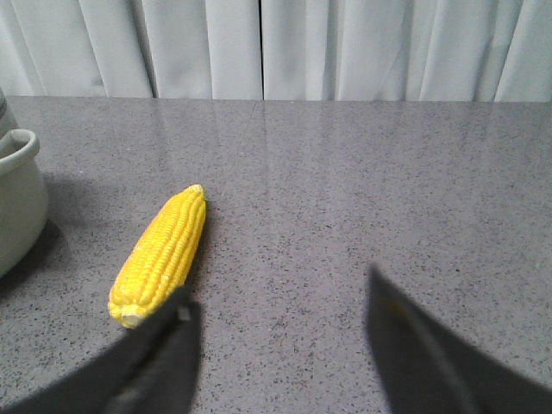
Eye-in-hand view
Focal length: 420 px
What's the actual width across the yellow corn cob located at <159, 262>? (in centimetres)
around 4.9 centimetres
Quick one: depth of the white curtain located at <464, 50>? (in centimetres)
around 68.0 centimetres
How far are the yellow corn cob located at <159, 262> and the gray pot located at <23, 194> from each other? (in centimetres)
around 14.4 centimetres
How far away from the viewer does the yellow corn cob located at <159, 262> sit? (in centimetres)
around 33.4 centimetres
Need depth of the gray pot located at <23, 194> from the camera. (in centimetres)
around 37.3 centimetres
